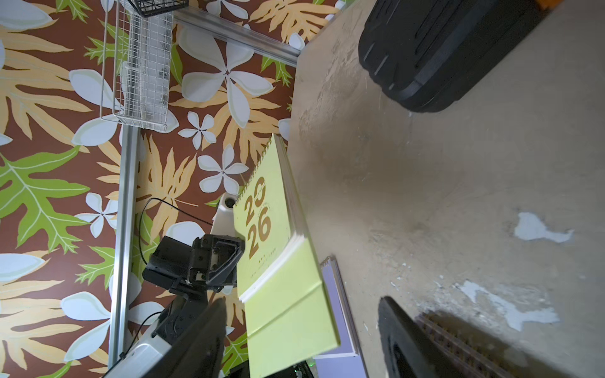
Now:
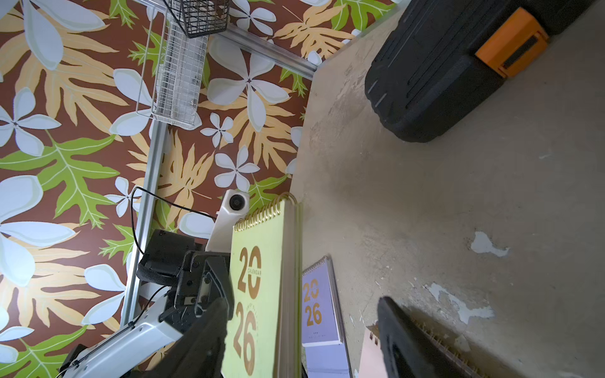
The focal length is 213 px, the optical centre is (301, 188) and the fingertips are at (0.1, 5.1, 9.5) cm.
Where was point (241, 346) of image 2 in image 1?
out of view
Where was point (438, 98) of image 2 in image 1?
[461, 45]
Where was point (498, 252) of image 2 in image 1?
[556, 236]
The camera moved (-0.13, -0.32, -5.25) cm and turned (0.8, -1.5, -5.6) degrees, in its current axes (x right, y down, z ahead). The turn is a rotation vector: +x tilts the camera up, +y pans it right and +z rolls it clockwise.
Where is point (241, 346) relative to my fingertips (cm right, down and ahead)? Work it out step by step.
Same point in image 1: out of view, so can't triangulate
Depth ≈ 15.8 cm
Right of the camera ≈ -4.5 cm
Down from the camera ≈ 11.0 cm
From the fingertips = (right, down, depth) − fingertips = (-4.5, 11.0, 15.8) − (0.1, 5.1, 9.5) = (-4.6, 5.9, 6.3) cm
Would the fingertips close on that exact spot? no
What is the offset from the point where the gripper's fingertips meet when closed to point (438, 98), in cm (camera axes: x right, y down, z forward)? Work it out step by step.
Same point in image 1: (461, 45)
Lens distortion: small
With the camera's turn undone = (461, 45) rotated by (-0.8, 1.5, 5.6) degrees = (482, 63)
Parallax in x = 482 − 438 = 44 px
Pixels from centre = 482 − 301 = 181 px
Depth = (focal length × move right − pixels from centre × move ahead) ÷ parallax = (213 × (-0.13) − 181 × (-5.25)) ÷ 44 = (-27.69 − (-950.25)) ÷ 44 = 922.56 ÷ 44 = 21.0 cm
Right of the camera ≈ 13.6 cm
Down from the camera ≈ -8.3 cm
From the fingertips = (right, down, depth) − fingertips = (13.6, -8.3, 21.0) − (0.1, 5.1, 9.5) = (13.5, -13.4, 11.5) cm
Would the fingertips close on that exact spot? no
